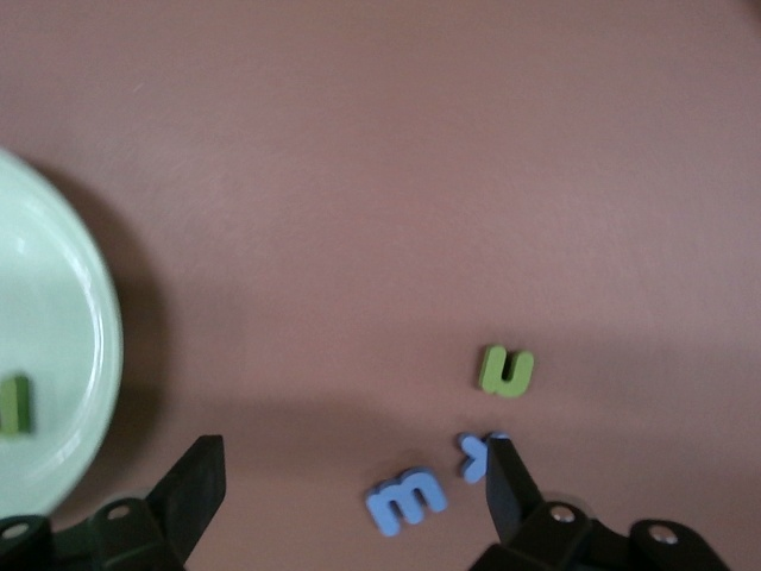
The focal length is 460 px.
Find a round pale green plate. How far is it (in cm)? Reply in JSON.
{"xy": [60, 306], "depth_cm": 23.1}
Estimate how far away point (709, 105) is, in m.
0.24
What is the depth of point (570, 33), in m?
0.23
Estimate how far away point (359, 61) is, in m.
0.23
